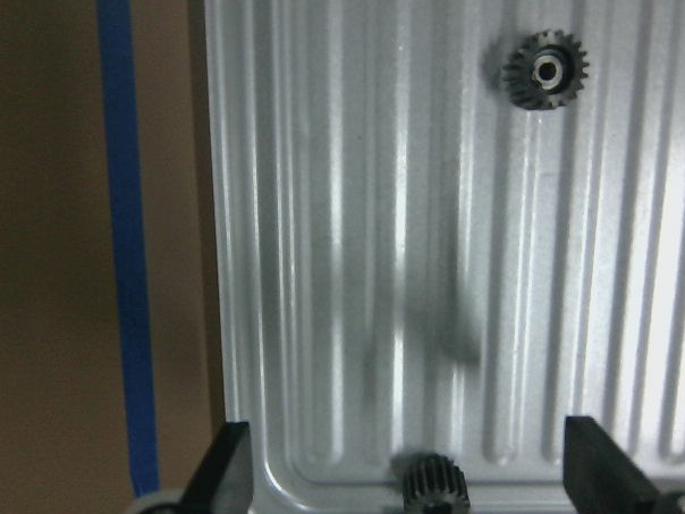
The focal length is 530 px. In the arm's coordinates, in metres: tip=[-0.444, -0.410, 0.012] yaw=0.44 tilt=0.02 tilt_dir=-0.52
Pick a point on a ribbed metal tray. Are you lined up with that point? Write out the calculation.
Ribbed metal tray: at (457, 269)
Spot straight below the gripper: (400, 407)
Gap right in the image: about 0.019 m
Gap up in the image: about 0.047 m
Image right, in the arm's axes = (cos(yaw), sin(yaw)) = (cos(0.44), sin(0.44)) = (0.905, 0.426)
Image up, in the arm's axes = (-sin(yaw), cos(yaw)) = (-0.426, 0.905)
Move = gap right * image right + gap up * image up = 0.019 * (0.905, 0.426) + 0.047 * (-0.426, 0.905) = (-0.003, 0.051) m
New position = tip + move = (-0.444, -0.410) + (-0.003, 0.051) = (-0.447, -0.359) m
Length of the move = sqrt((-0.003)^2 + 0.051^2) = 0.051 m
Lined up (within 0.02 m)? 0.051 >= 0.02, so no
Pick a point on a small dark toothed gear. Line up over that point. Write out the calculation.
Small dark toothed gear: at (546, 74)
Spot straight below the gripper: (400, 407)
Gap right in the image: about 0.042 m
Gap up in the image: about 0.104 m
Image right, in the arm's axes = (cos(yaw), sin(yaw)) = (cos(0.44), sin(0.44)) = (0.905, 0.426)
Image up, in the arm's axes = (-sin(yaw), cos(yaw)) = (-0.426, 0.905)
Move = gap right * image right + gap up * image up = 0.042 * (0.905, 0.426) + 0.104 * (-0.426, 0.905) = (-0.006, 0.112) m
New position = tip + move = (-0.444, -0.410) + (-0.006, 0.112) = (-0.450, -0.298) m
Length of the move = sqrt((-0.006)^2 + 0.112^2) = 0.112 m
Lined up before moving (within 0.02 m)? 0.112 >= 0.02, so no
